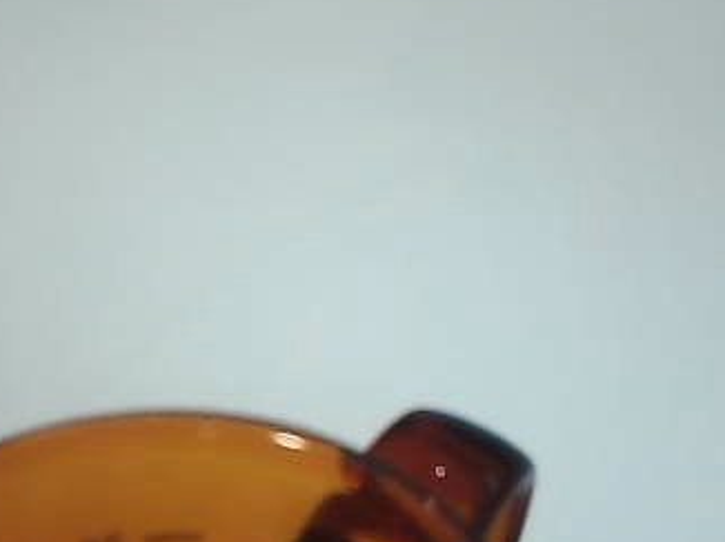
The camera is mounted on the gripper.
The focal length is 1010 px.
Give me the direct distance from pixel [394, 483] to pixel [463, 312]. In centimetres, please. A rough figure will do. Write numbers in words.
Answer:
Eight centimetres
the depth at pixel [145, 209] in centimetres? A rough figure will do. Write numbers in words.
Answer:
Eighteen centimetres
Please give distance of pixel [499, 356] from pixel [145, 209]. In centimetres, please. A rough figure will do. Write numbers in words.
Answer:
Seven centimetres
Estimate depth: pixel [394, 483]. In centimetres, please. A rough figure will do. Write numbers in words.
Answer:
Eight centimetres
